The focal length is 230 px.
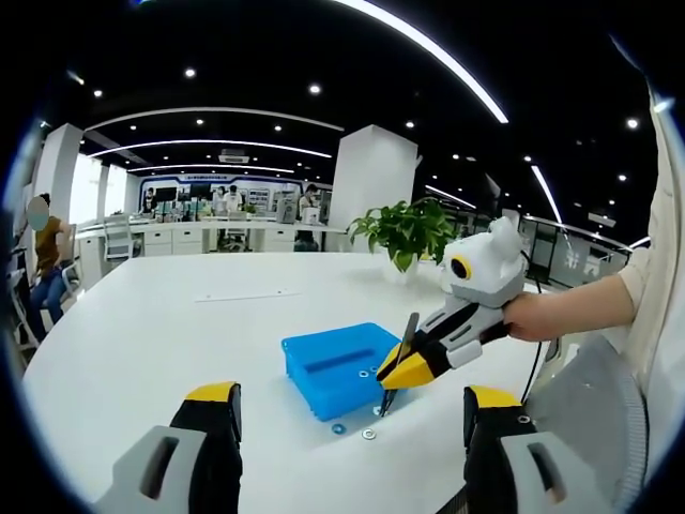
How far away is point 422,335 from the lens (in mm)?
218

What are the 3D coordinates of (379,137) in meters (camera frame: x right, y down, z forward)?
(0.329, -1.977, 2.729)

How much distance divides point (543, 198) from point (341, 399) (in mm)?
5780

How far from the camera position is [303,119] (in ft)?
9.724

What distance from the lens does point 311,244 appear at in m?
3.561

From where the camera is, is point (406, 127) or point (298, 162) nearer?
point (406, 127)

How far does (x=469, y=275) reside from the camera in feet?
0.631

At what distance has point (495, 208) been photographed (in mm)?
1813

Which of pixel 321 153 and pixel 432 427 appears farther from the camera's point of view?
pixel 321 153

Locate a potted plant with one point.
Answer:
(406,230)

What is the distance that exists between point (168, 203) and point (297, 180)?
10.312 feet

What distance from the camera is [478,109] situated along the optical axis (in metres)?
1.899

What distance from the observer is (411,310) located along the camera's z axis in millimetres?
596

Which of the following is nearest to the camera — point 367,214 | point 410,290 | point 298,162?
point 410,290

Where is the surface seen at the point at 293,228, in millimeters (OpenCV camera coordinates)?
(-756, -600, 2630)

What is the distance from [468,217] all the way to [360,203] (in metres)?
2.796

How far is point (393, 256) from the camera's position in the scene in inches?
30.12

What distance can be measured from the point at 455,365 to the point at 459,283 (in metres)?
0.083
